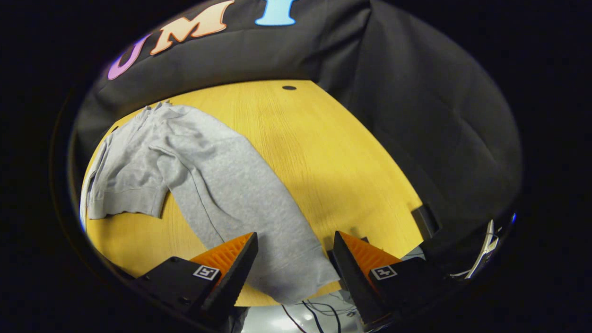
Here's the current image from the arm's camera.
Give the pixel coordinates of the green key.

I can't tell, because I don't see any green key.

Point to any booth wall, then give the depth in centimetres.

(420, 115), 43.2 centimeters

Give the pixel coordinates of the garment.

(216, 177)

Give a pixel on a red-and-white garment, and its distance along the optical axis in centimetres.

This image doesn't seem to have a red-and-white garment in it.

